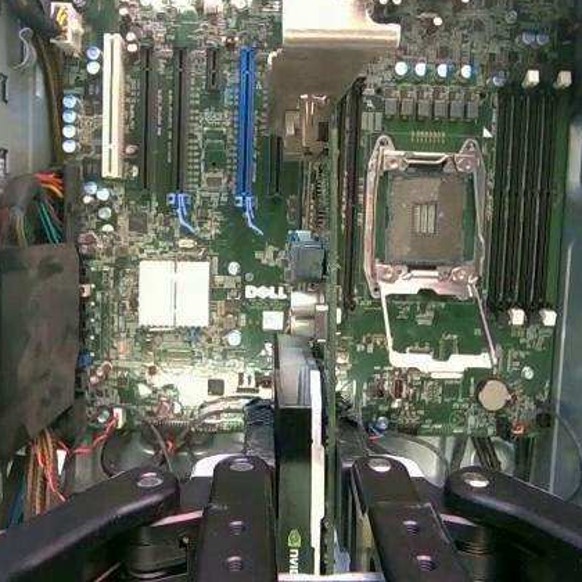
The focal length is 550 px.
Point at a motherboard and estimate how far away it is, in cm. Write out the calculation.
Pixel: (208, 245)
Edges: (72, 180), (561, 202)
Size in the image = sqrt((561 - 72)^2 + (202 - 180)^2) = 489 px
Real size ≈ 31.0 cm
Distance from the camera = focal length * real size / size in the image = 550 * 31.0 / 489 = 34.9 cm
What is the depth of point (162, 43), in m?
0.34
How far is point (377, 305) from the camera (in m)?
0.35
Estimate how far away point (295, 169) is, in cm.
34.4
